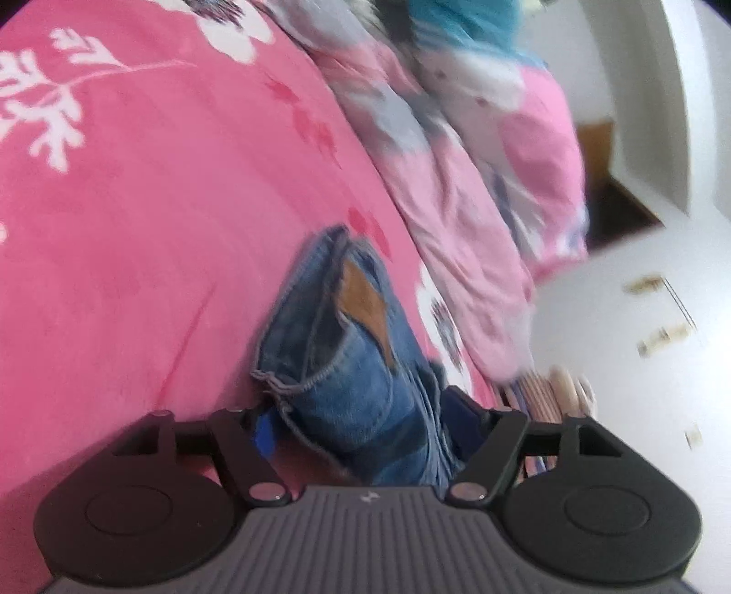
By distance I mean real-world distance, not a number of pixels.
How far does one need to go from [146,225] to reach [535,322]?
2146 millimetres

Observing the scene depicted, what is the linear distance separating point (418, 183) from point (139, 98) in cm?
47.8

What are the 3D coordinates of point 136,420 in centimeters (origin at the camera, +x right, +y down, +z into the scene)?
(-7.2, 3.3, 8.5)

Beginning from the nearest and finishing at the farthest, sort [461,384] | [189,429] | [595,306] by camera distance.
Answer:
1. [189,429]
2. [461,384]
3. [595,306]

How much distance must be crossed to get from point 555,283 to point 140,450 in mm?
2363

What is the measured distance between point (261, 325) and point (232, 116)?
0.520ft

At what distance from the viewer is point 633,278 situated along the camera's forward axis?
167.5 cm

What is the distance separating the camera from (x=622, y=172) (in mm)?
2119

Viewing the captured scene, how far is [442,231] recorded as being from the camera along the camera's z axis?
57.9 centimetres

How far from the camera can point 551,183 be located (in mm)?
653

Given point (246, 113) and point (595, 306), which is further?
point (595, 306)

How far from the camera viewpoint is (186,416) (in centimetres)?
10.4

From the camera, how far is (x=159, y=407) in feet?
0.315

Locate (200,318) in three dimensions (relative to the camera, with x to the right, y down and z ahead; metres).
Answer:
(-0.068, 0.002, 0.127)

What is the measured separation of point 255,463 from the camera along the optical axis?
7.0 centimetres

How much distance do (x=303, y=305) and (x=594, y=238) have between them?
2.548 metres

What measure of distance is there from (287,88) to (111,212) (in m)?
0.310

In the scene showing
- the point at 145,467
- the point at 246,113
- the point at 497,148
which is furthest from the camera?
the point at 497,148

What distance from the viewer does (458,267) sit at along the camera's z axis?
0.604m

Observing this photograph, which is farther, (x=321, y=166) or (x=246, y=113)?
(x=321, y=166)

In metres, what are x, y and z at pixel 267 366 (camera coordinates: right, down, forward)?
(-0.043, 0.023, 0.140)

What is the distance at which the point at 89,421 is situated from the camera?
7.1 centimetres
